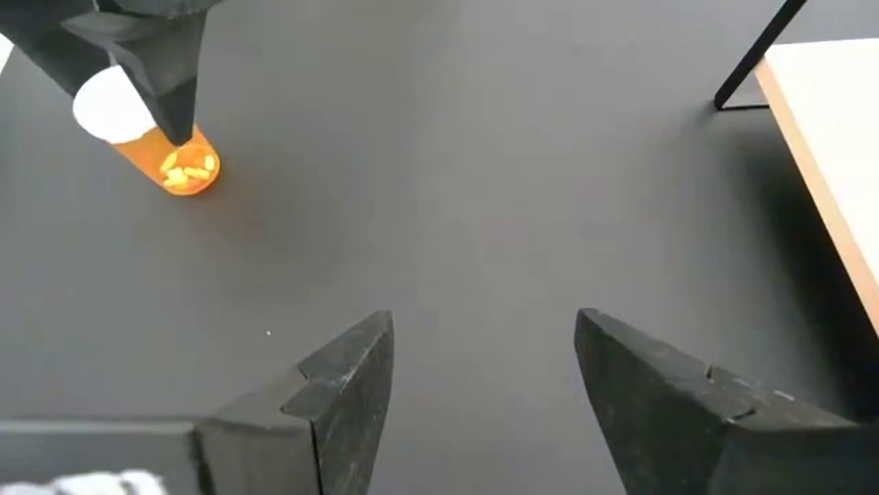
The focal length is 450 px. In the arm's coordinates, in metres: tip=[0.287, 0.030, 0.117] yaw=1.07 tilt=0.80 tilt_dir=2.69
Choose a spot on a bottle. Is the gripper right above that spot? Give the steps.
Bottle: at (181, 167)
Going straight down, the gripper lands at: (474, 393)
Error right in the image: about -0.167 m
Error up in the image: about 0.122 m
Image right, in the arm's axes = (cos(yaw), sin(yaw)) = (cos(1.07), sin(1.07)) = (0.480, 0.877)
Image up, in the arm's axes = (-sin(yaw), cos(yaw)) = (-0.877, 0.480)
Move = error right * image right + error up * image up = -0.167 * (0.480, 0.877) + 0.122 * (-0.877, 0.480) = (-0.187, -0.088) m
Target = tip + move = (0.287, 0.030) + (-0.187, -0.088) = (0.100, -0.058) m
Length of the move = sqrt((-0.187)^2 + (-0.088)^2) = 0.207 m
Lined up (within 0.02 m)? 0.207 >= 0.02, so no
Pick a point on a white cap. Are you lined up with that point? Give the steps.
White cap: at (111, 112)
Going straight down, the gripper lands at: (474, 393)
Error right in the image: about -0.180 m
Error up in the image: about 0.126 m
Image right, in the arm's axes = (cos(yaw), sin(yaw)) = (cos(1.07), sin(1.07)) = (0.480, 0.877)
Image up, in the arm's axes = (-sin(yaw), cos(yaw)) = (-0.877, 0.480)
Move = error right * image right + error up * image up = -0.180 * (0.480, 0.877) + 0.126 * (-0.877, 0.480) = (-0.197, -0.097) m
Target = tip + move = (0.287, 0.030) + (-0.197, -0.097) = (0.090, -0.067) m
Length of the move = sqrt((-0.197)^2 + (-0.097)^2) = 0.220 m
Lined up (within 0.02 m)? 0.220 >= 0.02, so no
